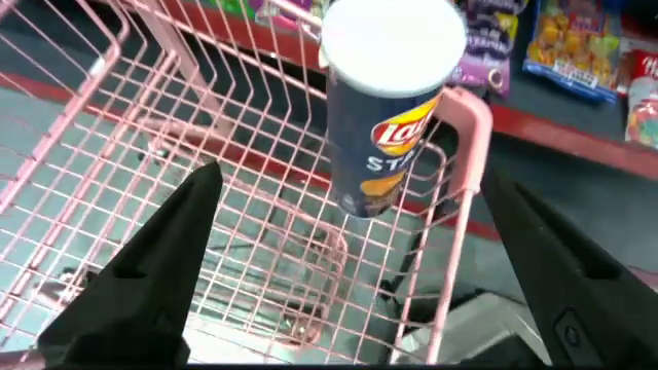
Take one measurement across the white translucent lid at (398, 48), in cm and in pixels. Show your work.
Real size: about 6.8 cm
Opposite edges: (322, 48), (464, 48)
Size in pixels = 464 - 322 = 142 px
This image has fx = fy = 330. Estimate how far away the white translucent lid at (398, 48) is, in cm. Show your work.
Depth = focal length * real size / size in pixels = 330 * 6.8 / 142 = 15.8 cm
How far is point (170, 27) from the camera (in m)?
0.366
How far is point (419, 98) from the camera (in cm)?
16.2
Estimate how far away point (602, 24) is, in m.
0.564
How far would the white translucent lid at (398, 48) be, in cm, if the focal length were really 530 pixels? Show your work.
Depth = focal length * real size / size in pixels = 530 * 6.8 / 142 = 25.4 cm
